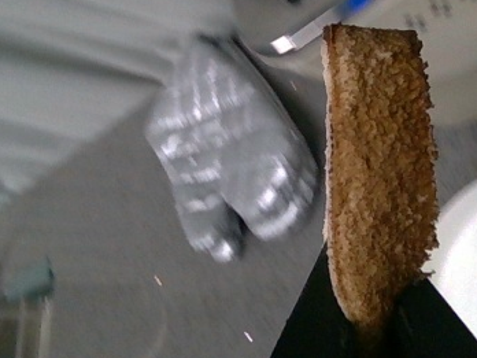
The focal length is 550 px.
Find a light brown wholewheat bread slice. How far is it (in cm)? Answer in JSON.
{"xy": [383, 209], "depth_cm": 8.0}
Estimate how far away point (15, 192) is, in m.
0.977
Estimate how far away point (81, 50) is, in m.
0.627
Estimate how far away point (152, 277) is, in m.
0.635
